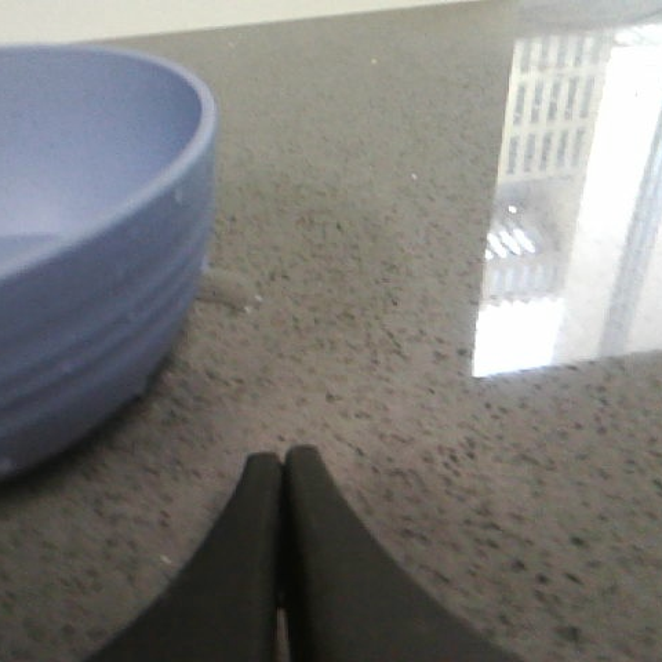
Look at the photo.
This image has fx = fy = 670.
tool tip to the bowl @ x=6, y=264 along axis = 0.01 metres
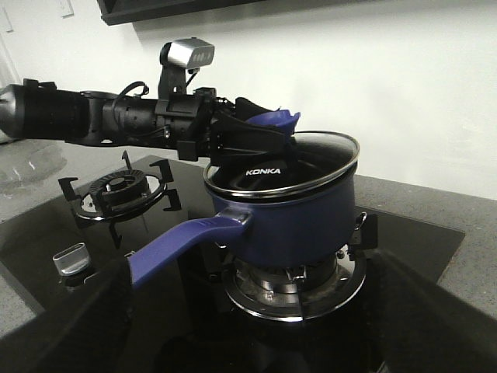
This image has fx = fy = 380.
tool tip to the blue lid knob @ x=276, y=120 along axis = 0.30 metres
